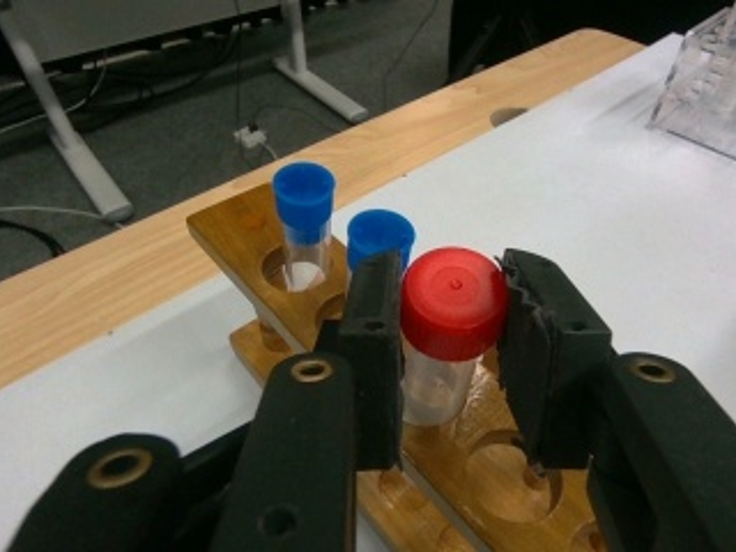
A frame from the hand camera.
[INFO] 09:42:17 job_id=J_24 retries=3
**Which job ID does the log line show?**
The log line shows job ID J_24.

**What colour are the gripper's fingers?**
Black

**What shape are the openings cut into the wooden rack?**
Round holes

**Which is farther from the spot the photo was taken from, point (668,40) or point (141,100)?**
Point (141,100).

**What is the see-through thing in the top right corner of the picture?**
It is a clear plastic object that looks like a rack or holder.

